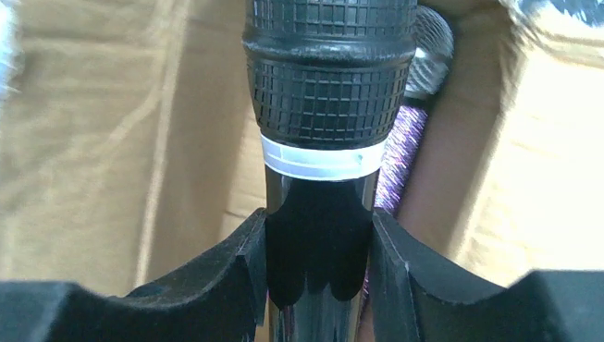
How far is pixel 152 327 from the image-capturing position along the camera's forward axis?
4.9cm

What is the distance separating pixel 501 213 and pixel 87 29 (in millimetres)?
176

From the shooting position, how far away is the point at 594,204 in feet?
0.499

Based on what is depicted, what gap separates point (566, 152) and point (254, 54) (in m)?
0.129

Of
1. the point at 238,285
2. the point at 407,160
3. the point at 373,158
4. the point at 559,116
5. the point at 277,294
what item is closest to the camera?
the point at 238,285

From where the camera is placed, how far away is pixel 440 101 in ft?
0.730

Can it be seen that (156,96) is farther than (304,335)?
Yes

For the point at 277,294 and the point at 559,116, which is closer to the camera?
the point at 277,294

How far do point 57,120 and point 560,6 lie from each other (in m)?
0.356

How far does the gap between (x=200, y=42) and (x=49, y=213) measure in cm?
10.6

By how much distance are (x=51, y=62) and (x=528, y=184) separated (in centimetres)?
18.5

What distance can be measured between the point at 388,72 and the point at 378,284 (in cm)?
5.4

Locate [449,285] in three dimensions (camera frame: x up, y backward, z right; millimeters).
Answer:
(-21, -73, 27)

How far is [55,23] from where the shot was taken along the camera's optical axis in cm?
14.1

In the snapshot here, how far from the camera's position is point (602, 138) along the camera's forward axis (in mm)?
147

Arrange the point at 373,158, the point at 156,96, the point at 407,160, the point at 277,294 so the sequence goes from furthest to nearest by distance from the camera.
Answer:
the point at 407,160 → the point at 156,96 → the point at 277,294 → the point at 373,158

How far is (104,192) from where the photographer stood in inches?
7.09

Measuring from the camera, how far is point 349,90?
0.094m

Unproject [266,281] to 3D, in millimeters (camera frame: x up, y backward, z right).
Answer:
(-33, -122, -10)

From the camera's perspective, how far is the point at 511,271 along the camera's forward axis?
0.161 metres

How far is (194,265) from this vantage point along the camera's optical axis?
3.61 inches

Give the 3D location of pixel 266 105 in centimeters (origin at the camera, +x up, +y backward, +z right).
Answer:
(1.6, -10.2, -0.9)

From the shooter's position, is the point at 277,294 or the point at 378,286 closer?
the point at 378,286
